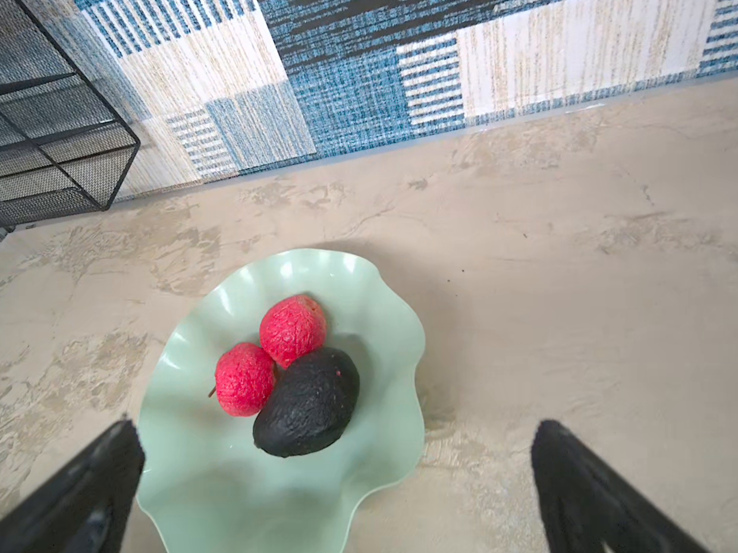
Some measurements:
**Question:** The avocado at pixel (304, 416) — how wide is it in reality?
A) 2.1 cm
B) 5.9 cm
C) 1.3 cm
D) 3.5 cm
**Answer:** B) 5.9 cm

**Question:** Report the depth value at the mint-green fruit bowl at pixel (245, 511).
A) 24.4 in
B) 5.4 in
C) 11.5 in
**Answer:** C) 11.5 in

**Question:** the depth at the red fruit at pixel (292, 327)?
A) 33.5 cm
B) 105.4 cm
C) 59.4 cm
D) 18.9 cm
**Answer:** A) 33.5 cm

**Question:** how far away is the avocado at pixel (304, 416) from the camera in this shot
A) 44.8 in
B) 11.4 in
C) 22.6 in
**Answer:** B) 11.4 in

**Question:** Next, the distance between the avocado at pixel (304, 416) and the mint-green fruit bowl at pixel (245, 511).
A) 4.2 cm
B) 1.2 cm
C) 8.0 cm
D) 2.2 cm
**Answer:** C) 8.0 cm

